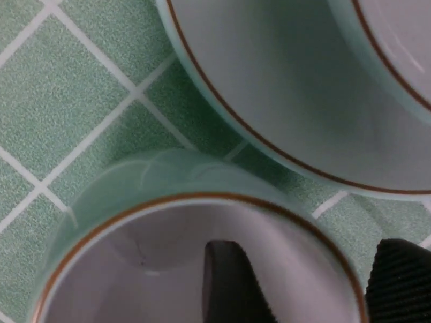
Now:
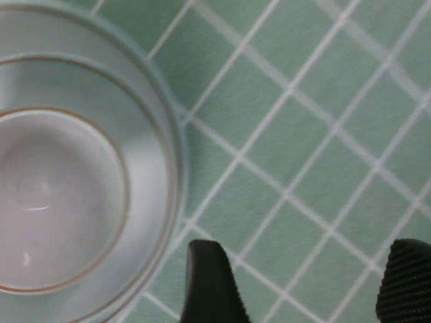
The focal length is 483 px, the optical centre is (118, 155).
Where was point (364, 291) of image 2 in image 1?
on the gripper
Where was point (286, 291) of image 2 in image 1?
out of view
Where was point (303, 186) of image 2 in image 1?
out of view
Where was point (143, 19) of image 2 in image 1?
out of view
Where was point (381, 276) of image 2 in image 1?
on the gripper
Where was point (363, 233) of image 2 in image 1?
out of view
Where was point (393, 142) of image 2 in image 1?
out of view
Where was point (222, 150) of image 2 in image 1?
out of view
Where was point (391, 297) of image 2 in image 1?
on the gripper
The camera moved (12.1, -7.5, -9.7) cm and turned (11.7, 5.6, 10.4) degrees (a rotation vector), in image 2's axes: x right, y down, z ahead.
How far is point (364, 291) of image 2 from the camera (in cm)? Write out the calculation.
Match in image 1: it moves with the camera, so can't triangulate
Depth by eye ≈ 11.6 cm
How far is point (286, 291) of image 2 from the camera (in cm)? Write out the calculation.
Match in image 1: out of view, so can't triangulate
Depth by eye ≈ 30.3 cm
